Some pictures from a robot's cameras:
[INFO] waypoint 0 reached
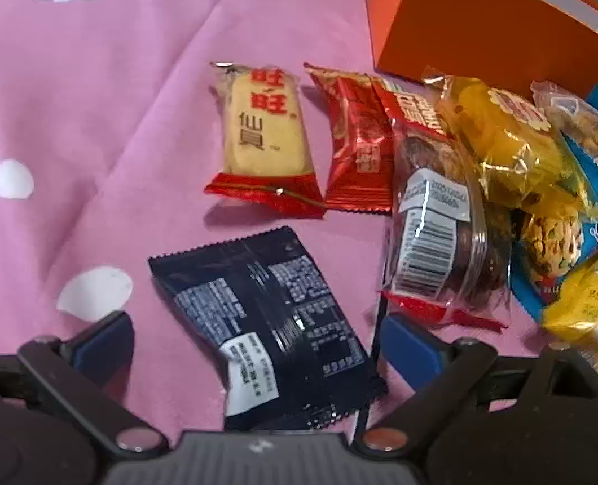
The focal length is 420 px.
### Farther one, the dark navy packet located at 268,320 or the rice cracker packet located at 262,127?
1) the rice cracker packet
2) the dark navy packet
1

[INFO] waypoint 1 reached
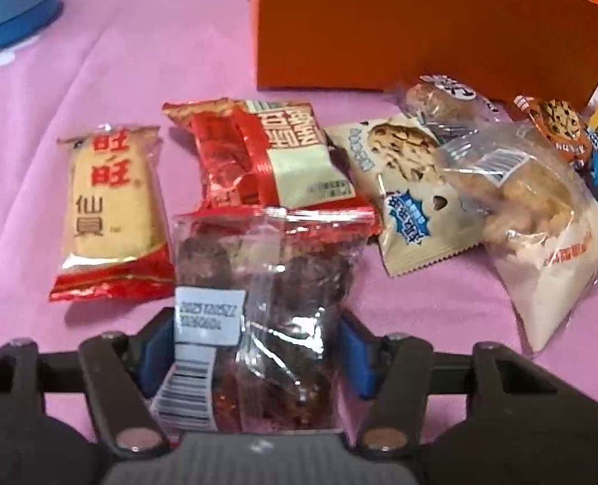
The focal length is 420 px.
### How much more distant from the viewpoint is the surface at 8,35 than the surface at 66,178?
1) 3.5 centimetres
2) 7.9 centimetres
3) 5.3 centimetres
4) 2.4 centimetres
2

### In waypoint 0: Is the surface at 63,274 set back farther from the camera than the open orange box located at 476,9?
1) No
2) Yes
1

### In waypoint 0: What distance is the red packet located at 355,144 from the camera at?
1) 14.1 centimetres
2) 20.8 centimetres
2

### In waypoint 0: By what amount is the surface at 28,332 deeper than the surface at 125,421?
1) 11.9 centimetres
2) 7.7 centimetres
2

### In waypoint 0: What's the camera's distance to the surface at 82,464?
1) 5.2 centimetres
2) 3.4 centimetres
1

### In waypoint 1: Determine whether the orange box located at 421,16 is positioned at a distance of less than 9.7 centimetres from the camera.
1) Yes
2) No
2

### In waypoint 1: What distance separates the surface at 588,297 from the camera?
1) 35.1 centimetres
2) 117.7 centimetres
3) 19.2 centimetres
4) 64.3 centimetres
3

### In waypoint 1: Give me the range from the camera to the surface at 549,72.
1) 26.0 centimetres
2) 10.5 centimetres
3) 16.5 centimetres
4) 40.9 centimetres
1

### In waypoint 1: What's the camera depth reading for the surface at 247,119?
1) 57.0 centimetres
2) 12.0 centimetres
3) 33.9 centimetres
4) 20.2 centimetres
4

